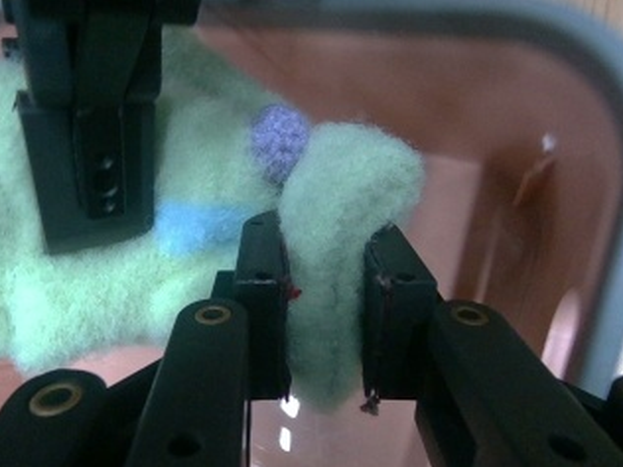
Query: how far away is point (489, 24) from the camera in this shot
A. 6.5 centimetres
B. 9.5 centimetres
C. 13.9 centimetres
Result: B
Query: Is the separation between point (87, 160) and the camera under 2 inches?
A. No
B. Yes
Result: A
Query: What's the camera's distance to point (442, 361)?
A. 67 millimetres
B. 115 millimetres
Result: A
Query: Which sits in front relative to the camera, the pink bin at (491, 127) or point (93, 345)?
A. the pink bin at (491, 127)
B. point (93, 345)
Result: B
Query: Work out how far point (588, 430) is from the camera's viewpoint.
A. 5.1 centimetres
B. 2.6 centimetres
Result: A
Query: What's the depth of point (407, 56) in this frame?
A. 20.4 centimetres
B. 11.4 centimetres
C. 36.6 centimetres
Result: B
